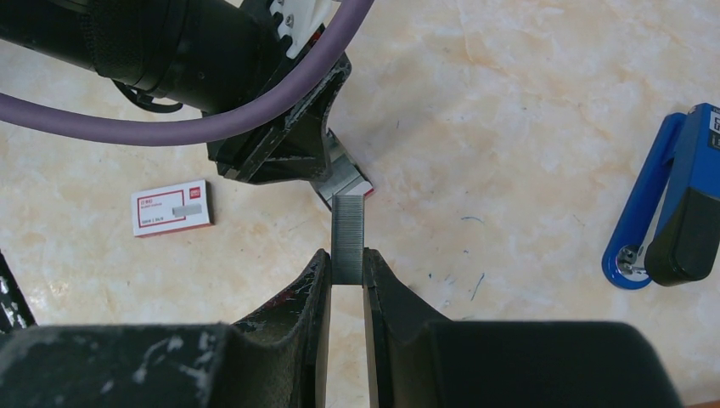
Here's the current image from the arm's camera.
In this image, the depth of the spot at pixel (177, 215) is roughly 31 centimetres.
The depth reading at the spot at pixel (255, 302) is 31 centimetres.
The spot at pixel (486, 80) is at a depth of 33 centimetres.
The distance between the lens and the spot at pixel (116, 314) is 32 centimetres.
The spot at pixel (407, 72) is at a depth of 33 centimetres.
